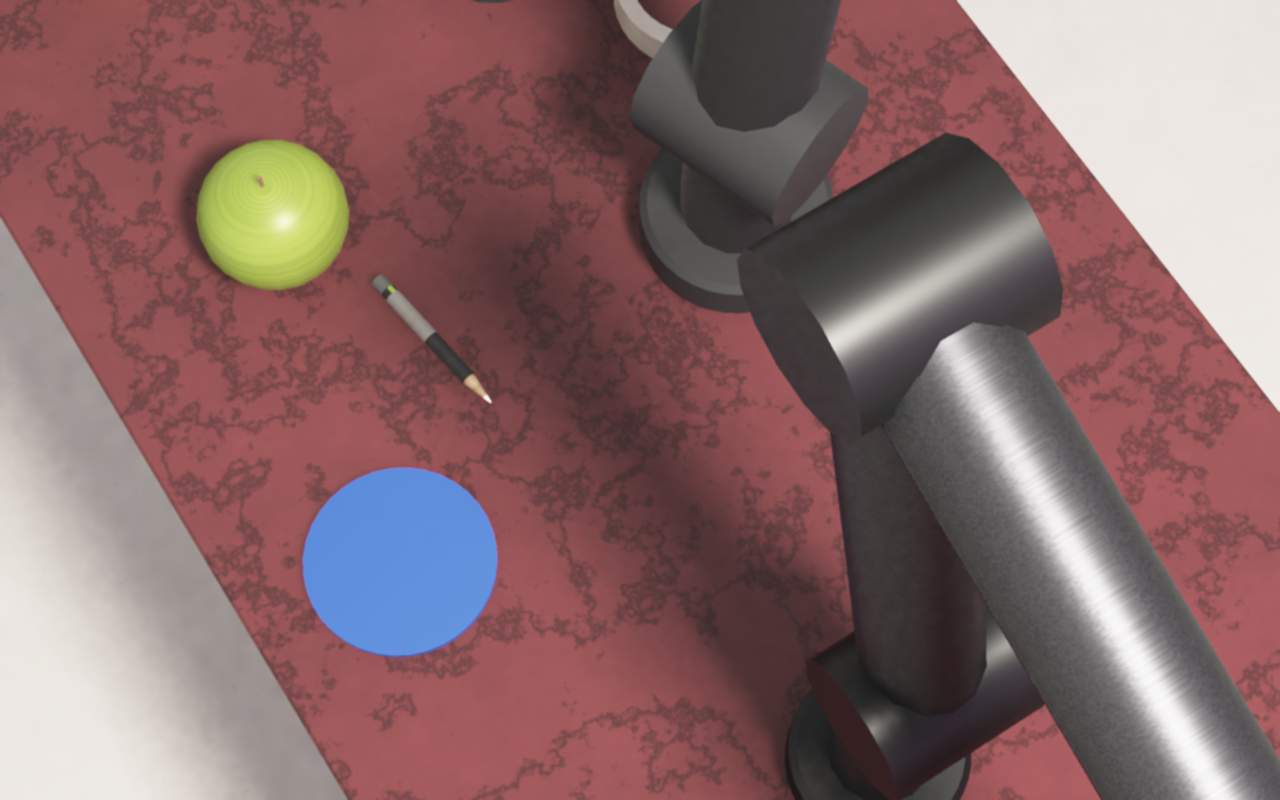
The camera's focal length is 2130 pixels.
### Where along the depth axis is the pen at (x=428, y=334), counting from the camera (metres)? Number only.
1.173

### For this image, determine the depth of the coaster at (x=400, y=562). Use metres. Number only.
1.135

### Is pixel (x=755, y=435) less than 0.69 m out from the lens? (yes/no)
No

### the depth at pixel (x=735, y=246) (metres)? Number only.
1.153

